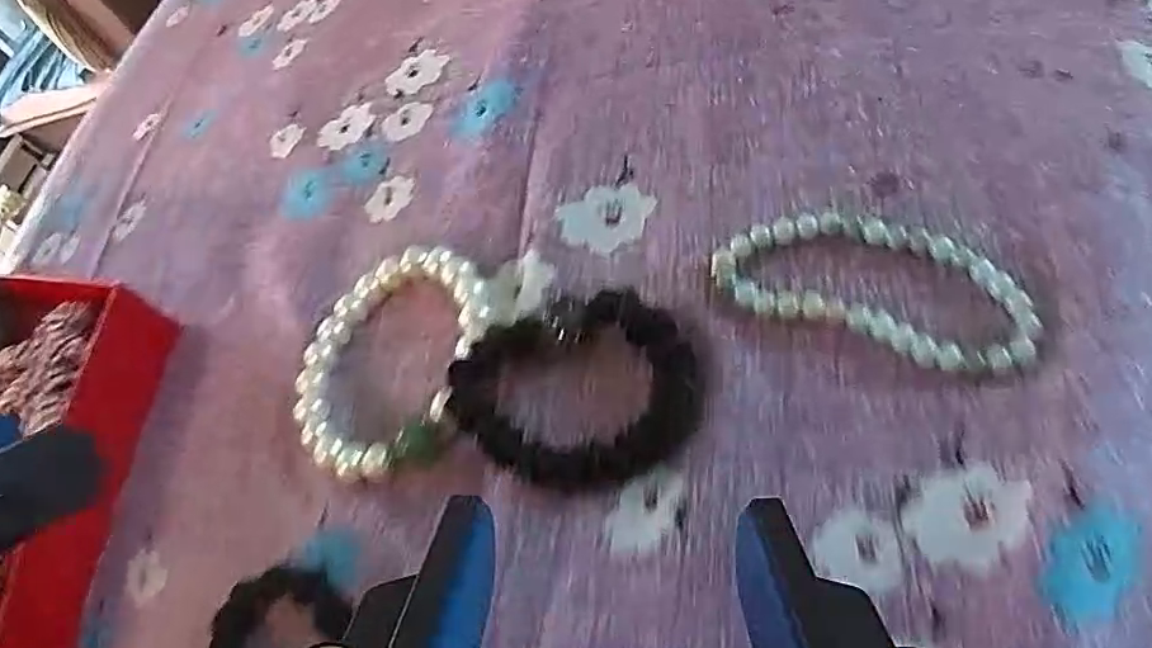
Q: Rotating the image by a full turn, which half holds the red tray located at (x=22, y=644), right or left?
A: Left
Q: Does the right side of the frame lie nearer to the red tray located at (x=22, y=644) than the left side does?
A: No
